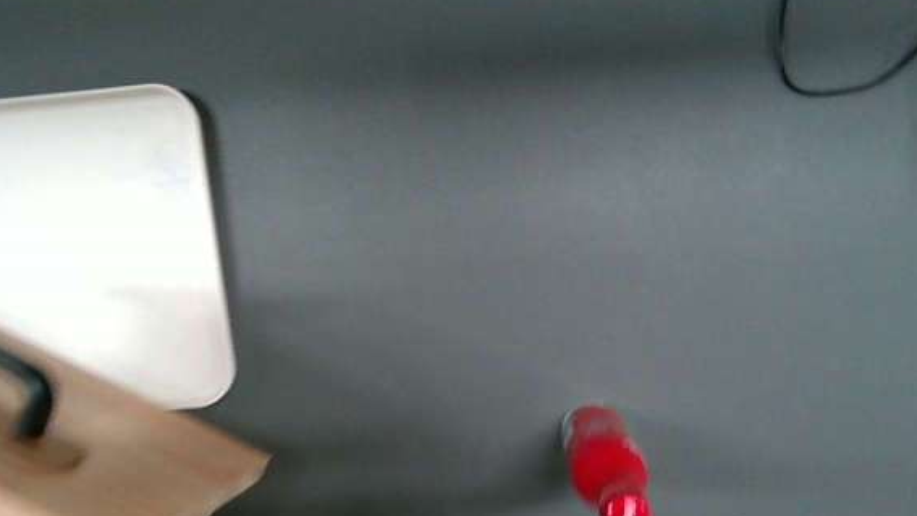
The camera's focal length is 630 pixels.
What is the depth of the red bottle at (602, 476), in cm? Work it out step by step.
Actual size ~ 5.1 cm
Endpoints: (577, 492), (641, 453)
Apparent size = sqrt((641 - 577)**2 + (492 - 453)**2) = 75 px
Distance = focal length * actual size / apparent size = 630 * 5.1 / 75 = 42.8 cm
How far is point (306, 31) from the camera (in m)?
0.504
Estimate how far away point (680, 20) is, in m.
0.496
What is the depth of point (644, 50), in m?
0.500
